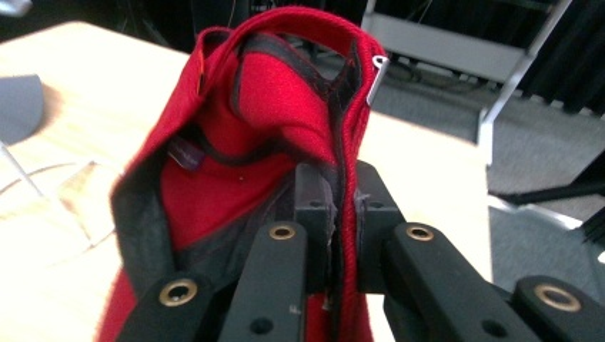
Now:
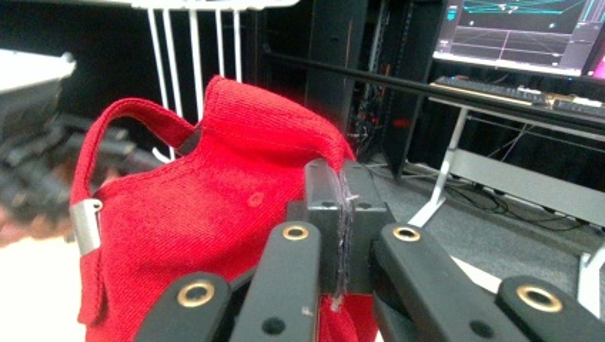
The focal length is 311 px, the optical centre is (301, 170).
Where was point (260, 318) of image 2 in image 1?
on the gripper
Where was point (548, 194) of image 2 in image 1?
[458, 55]
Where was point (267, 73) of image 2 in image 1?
out of view
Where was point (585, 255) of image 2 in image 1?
[483, 111]
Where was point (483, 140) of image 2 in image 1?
[398, 2]
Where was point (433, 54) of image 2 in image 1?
out of view
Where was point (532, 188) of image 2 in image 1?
[445, 50]
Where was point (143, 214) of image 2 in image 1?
moved
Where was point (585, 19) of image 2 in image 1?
out of view
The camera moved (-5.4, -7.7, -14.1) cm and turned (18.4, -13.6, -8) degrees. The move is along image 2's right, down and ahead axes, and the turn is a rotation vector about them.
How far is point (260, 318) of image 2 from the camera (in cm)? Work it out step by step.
Match in image 1: it moves with the camera, so can't triangulate
Depth ≈ 4.9 cm
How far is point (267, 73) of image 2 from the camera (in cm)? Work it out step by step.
Match in image 1: out of view, so can't triangulate
Depth ≈ 169.3 cm
